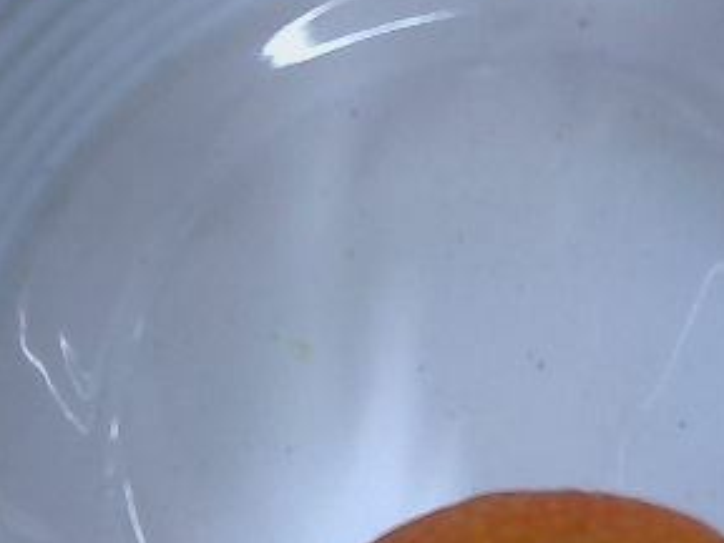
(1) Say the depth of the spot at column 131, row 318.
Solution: 18.5cm.
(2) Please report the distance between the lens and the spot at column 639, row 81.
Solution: 17.4cm.
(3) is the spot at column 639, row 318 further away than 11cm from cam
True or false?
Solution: True.
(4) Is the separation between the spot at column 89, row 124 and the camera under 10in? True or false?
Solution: True.
